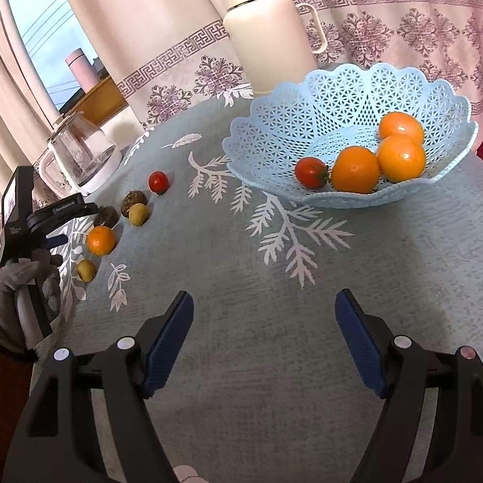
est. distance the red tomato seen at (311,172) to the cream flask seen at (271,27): 25.6 centimeters
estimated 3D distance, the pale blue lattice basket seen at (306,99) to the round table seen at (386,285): 22.3 centimeters
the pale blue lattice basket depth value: 25.1 centimeters
